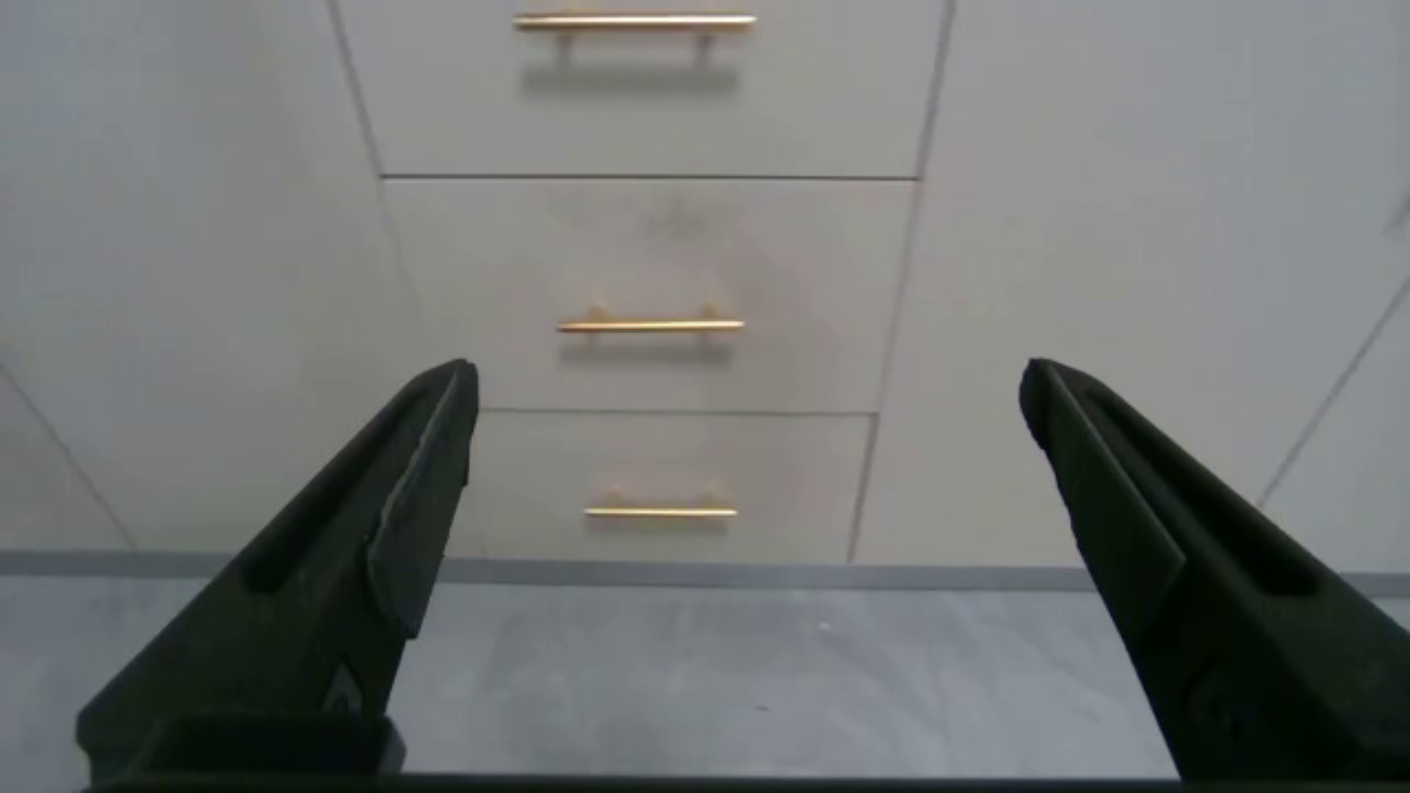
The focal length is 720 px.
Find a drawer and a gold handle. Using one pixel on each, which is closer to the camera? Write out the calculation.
Drawer: at (781, 100), depth ≈ 46.9 cm
Gold handle: at (600, 322), depth ≈ 57.6 cm
Comparison: 46.9 < 57.6
Answer: drawer
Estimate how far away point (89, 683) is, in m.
0.78
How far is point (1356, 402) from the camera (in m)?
0.61
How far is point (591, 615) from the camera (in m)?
0.82
